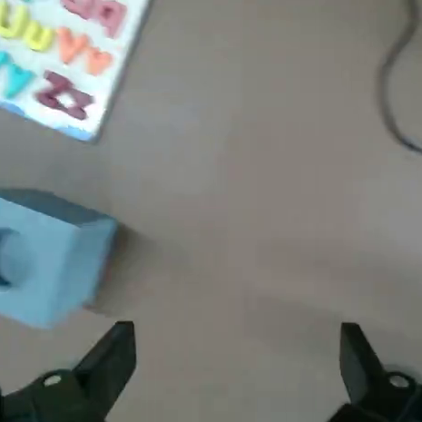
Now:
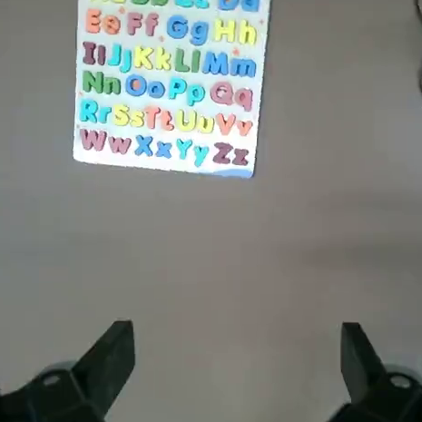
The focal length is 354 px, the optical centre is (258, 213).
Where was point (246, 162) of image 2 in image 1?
[85, 117]
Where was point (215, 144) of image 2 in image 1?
[44, 72]
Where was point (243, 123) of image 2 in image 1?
[97, 54]
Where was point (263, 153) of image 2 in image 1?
[118, 112]
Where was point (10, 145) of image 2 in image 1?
out of view
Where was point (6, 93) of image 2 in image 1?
out of view
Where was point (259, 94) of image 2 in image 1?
[136, 17]
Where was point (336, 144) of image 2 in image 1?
[232, 132]
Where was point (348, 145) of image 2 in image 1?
[251, 139]
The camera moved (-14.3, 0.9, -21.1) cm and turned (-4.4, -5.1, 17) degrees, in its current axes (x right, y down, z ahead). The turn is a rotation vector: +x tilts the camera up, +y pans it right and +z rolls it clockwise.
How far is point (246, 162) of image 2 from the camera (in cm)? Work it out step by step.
Same point in image 1: (85, 117)
Lens distortion: small
With the camera's turn undone = (85, 117) rotated by (4.4, 5.1, -17) degrees = (96, 142)
Disparity in x = 96 - 246 = -150 px
Pixels from centre = 96 - 258 = -162 px
Depth = (focal length * move right - pixels from centre * move ahead) / disparity = (354 * (-14.3) - (-162) * (-21.1)) / (-150) = (-5062.2 - 3418.2) / (-150) = -8480.4 / (-150) = 56.5 cm
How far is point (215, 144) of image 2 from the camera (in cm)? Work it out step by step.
Same point in image 1: (44, 72)
Lens distortion: small
With the camera's turn undone = (44, 72) rotated by (4.4, 5.1, -17) degrees = (46, 112)
Disparity in x = 46 - 215 = -169 px
Pixels from centre = 46 - 258 = -212 px
Depth = (focal length * move right - pixels from centre * move ahead) / disparity = (354 * (-14.3) - (-212) * (-21.1)) / (-169) = (-5062.2 - 4473.2) / (-169) = -9535.4 / (-169) = 56.4 cm
